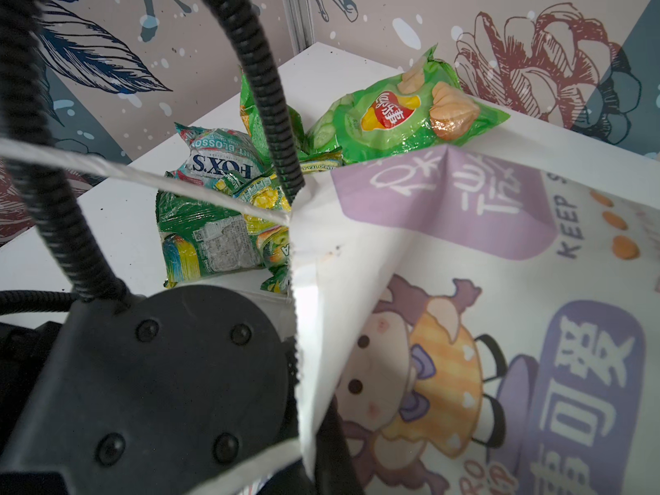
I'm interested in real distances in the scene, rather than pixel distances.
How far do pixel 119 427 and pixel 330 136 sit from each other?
1.092 feet

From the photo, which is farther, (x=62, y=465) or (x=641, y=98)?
(x=641, y=98)

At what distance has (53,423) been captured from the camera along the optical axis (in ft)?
0.213

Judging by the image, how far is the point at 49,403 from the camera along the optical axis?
6.7 centimetres

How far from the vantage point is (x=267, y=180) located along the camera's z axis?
0.970ft

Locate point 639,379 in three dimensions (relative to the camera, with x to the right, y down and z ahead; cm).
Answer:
(8.5, 3.4, 8.2)

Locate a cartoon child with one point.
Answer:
(425,364)

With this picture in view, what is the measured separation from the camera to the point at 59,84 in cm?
41.9

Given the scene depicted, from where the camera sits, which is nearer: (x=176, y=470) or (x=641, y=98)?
(x=176, y=470)

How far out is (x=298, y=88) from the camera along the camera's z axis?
0.528 metres

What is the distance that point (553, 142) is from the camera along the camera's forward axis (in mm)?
368

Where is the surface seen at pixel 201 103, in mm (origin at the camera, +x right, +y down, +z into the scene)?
(-281, -293, 583)

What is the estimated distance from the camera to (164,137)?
56.9cm

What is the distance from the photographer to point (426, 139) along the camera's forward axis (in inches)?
11.31

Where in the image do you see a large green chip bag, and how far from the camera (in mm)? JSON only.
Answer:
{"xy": [403, 115], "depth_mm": 301}

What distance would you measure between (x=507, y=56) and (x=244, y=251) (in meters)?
0.431

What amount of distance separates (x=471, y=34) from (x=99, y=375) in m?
0.535

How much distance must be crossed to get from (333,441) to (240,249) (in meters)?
0.264

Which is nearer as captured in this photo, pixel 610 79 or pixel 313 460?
pixel 313 460
